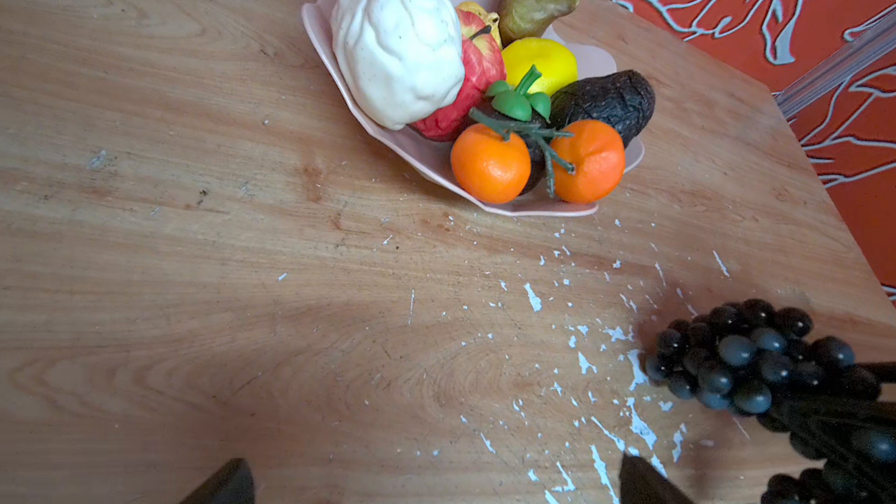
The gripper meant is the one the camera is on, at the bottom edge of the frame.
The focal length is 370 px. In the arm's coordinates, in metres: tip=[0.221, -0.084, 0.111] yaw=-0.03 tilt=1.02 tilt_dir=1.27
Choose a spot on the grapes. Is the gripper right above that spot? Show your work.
Grapes: pixel (746, 357)
Going straight down, the gripper lands at: (347, 478)
Offset right in the picture: about 0.226 m
Offset up in the picture: about 0.061 m
Picture right, in the arm's axes = (cos(yaw), sin(yaw)) = (cos(-0.03), sin(-0.03)) = (1.000, -0.030)
Picture up, in the arm's axes = (-sin(yaw), cos(yaw)) = (0.030, 1.000)
Move = offset right * picture right + offset up * picture up = 0.226 * (1.000, -0.030) + 0.061 * (0.030, 1.000) = (0.228, 0.054) m
Target = tip + move = (0.221, -0.084) + (0.228, 0.054) = (0.449, -0.030) m
Distance to move = sqrt(0.228^2 + 0.054^2) = 0.234 m
Lined up (within 0.02 m)? 0.234 >= 0.02, so no
